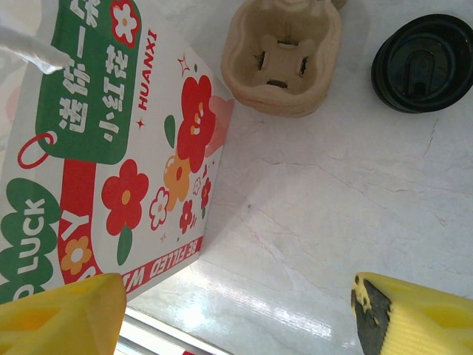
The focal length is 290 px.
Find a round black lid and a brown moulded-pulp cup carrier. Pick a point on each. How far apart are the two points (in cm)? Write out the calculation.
Round black lid: pixel (421, 63), depth ≈ 29.5 cm
Brown moulded-pulp cup carrier: pixel (284, 55), depth ≈ 31.1 cm
Offset across the image ≈ 13.9 cm
Depth offset = 31.1 - 29.5 = 1.6 cm
Straight-line distance = √(offset across the image² + depth offset²) = √(13.9² + 1.6²) = 14.0 cm
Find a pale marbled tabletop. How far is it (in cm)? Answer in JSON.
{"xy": [332, 207], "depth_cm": 33.3}
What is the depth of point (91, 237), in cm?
15.6
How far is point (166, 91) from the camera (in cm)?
21.0
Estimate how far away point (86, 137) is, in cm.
14.5
